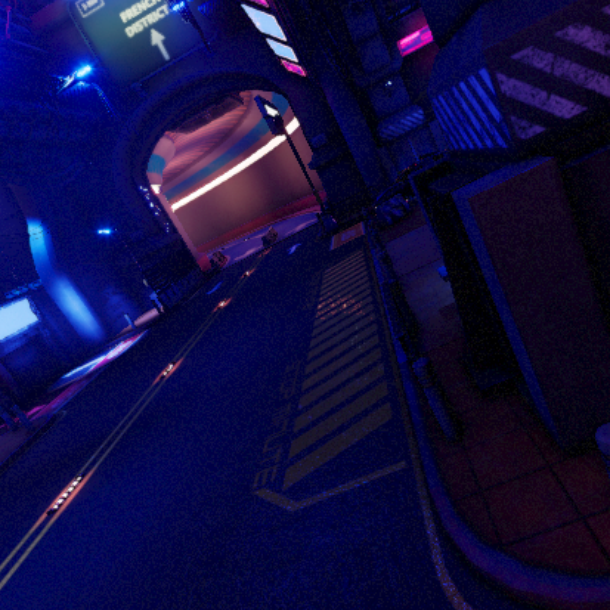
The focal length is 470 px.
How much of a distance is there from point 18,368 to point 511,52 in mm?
28828

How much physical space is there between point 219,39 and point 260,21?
43.7ft

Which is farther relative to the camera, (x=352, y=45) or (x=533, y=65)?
(x=352, y=45)

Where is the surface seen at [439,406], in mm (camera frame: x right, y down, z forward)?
(1551, 1170, 5253)

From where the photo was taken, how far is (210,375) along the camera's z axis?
13442mm

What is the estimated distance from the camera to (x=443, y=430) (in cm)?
540

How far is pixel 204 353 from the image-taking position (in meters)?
16.1

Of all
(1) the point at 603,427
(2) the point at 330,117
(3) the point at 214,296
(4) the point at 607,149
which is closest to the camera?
(1) the point at 603,427

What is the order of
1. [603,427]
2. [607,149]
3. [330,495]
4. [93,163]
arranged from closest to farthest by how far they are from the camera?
[603,427], [607,149], [330,495], [93,163]

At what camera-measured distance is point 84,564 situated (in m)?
7.45

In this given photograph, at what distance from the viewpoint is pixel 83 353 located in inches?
1206

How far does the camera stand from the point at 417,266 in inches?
496

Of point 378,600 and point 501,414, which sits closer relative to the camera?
point 378,600

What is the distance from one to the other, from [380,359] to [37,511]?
8105mm

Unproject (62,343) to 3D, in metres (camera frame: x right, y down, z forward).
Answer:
(-14.26, 2.35, 29.29)

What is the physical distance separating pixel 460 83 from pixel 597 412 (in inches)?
140

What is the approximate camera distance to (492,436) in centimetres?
513

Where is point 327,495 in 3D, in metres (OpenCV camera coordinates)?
(0.30, 2.46, 5.99)

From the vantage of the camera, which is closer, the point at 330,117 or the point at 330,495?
the point at 330,495

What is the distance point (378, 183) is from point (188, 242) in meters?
20.9

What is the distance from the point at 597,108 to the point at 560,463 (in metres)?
3.22

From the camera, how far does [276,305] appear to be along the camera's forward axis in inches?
691

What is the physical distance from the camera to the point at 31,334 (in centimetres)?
2807
